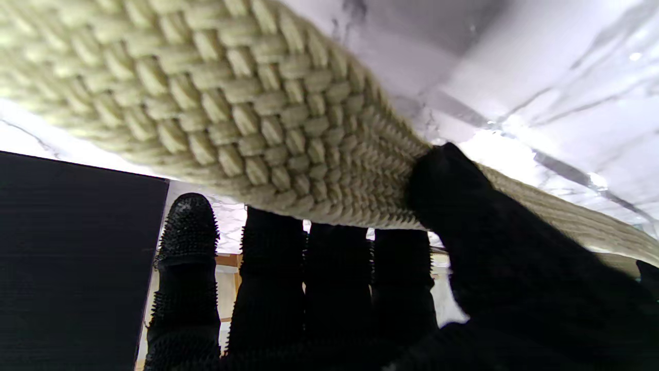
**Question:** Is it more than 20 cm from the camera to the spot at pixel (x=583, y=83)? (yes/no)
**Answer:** no

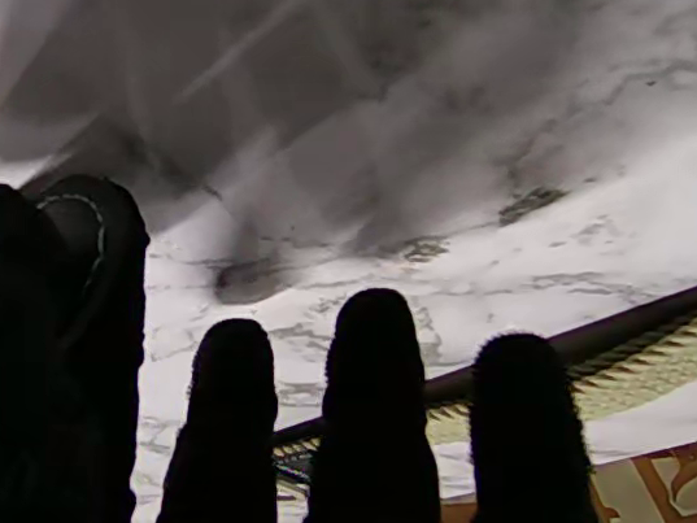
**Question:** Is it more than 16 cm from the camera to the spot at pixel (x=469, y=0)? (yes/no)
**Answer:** no

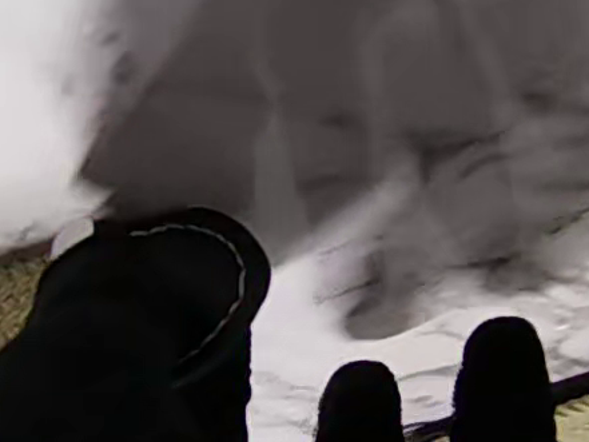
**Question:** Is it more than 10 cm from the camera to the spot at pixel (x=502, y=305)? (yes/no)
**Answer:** yes

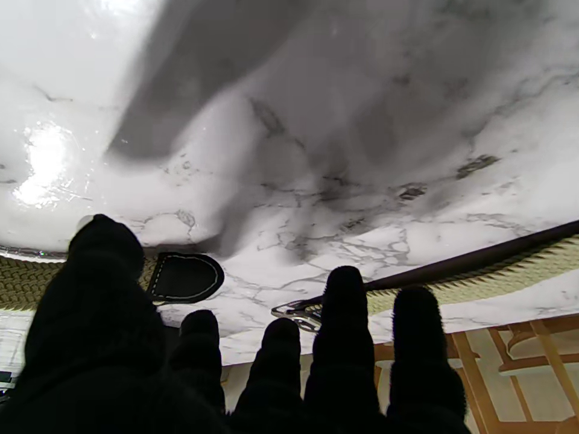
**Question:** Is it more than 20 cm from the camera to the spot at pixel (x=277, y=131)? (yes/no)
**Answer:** no

